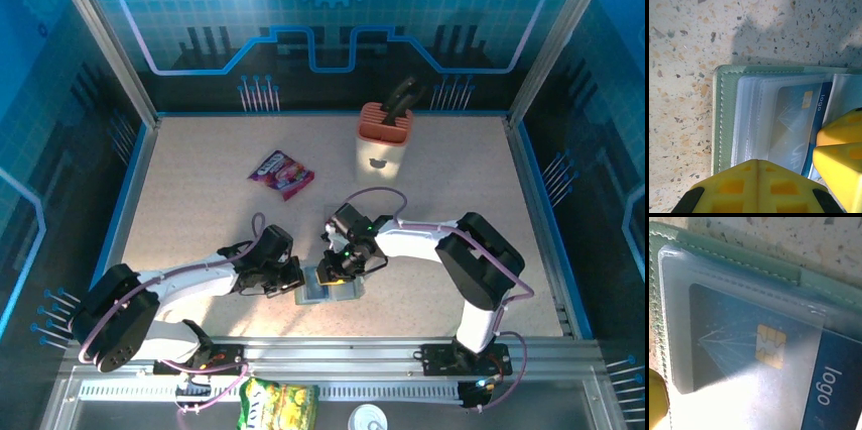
Which one is closer up, pixel (826, 294) or pixel (651, 281)? pixel (826, 294)
What is the depth value of the blue credit card at (770, 404) (mm)? Just the number. 92
What is the depth value of pixel (772, 275) (mm)? Just the number. 85
